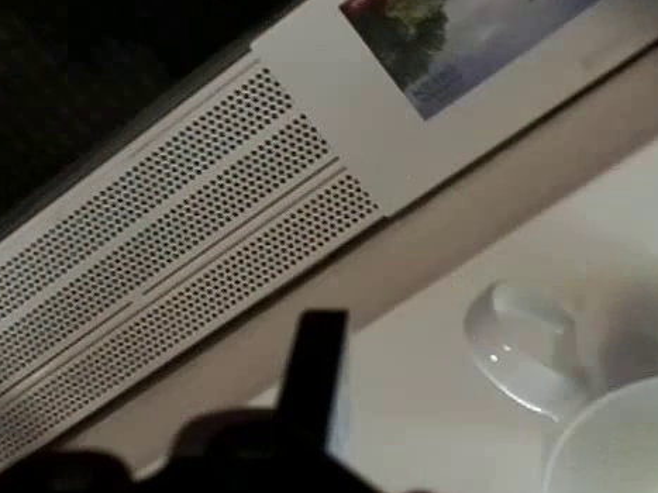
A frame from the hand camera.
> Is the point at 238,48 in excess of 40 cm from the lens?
Yes
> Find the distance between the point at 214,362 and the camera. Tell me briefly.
Maybe 61.4 cm.
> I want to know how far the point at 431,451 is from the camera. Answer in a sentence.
Its depth is about 44.1 cm.
